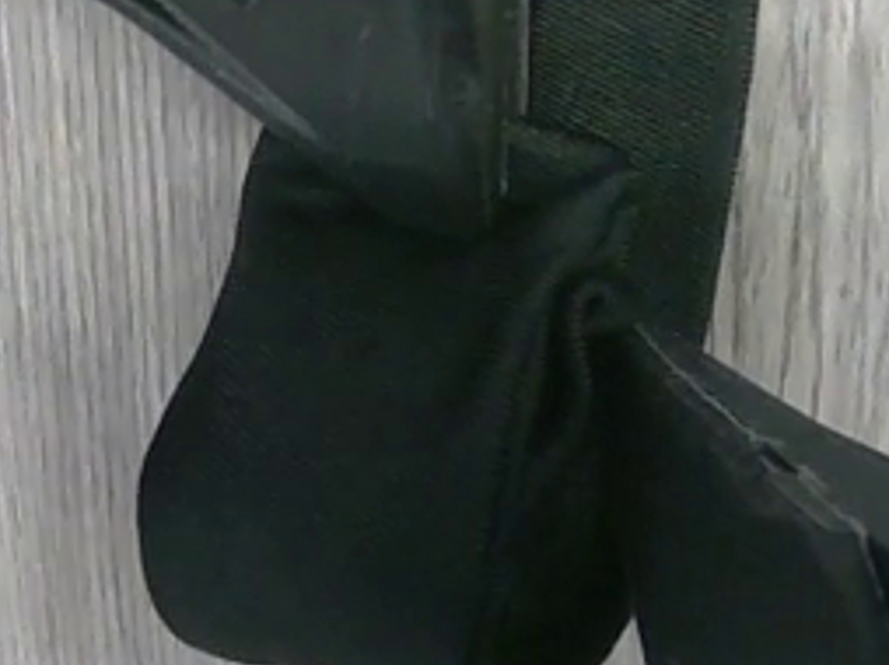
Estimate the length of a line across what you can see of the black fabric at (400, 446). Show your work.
True size ≈ 4.5 cm
Endpoints: (155, 446), (593, 446)
Size in the image = 593 − 155 = 438 px
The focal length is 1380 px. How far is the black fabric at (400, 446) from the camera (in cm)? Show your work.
Distance = focal length × true size / size in the image = 1380 × 4.5 / 438 = 14.2 cm
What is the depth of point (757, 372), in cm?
15.1
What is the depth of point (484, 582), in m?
0.130
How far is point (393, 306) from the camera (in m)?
0.138
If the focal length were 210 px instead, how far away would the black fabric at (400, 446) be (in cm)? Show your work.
Distance = focal length × true size / size in the image = 210 × 4.5 / 438 = 2.2 cm
